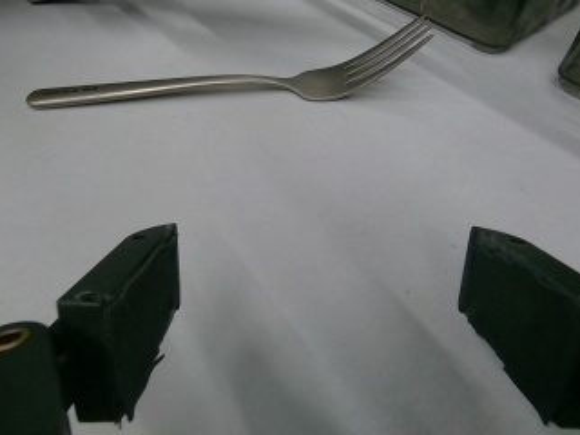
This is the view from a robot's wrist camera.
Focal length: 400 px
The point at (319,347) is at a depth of 115 millimeters.
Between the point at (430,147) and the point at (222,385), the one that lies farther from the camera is the point at (430,147).
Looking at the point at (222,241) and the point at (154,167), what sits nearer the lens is the point at (222,241).
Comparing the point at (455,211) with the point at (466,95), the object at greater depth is the point at (466,95).
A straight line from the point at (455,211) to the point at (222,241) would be 83 millimeters long.
